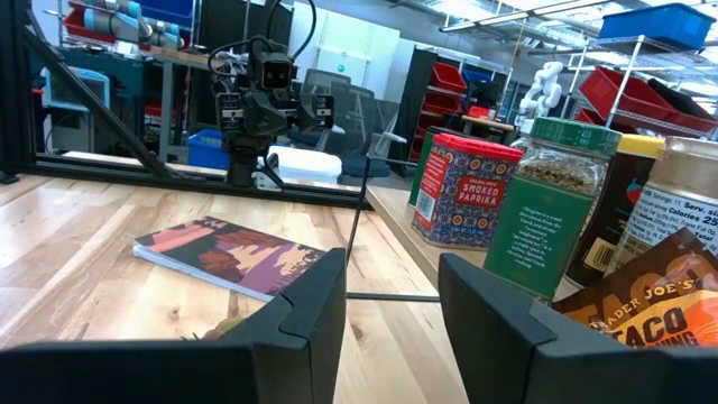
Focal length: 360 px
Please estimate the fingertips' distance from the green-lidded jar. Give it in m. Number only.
0.130
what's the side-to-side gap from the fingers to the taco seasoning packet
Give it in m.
0.133 right
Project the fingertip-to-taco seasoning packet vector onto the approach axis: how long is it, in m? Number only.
0.054
